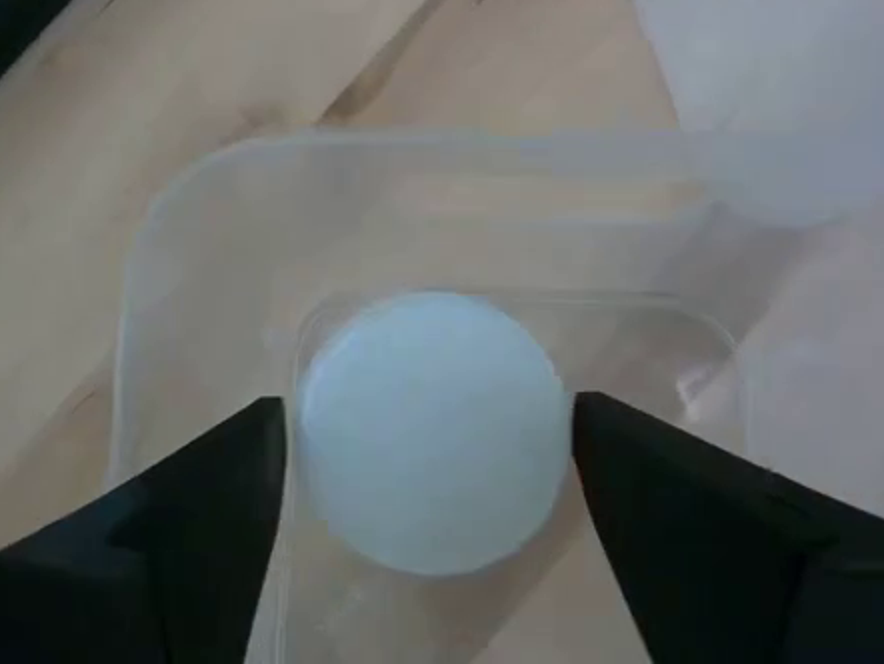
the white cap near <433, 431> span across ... 4 centimetres.
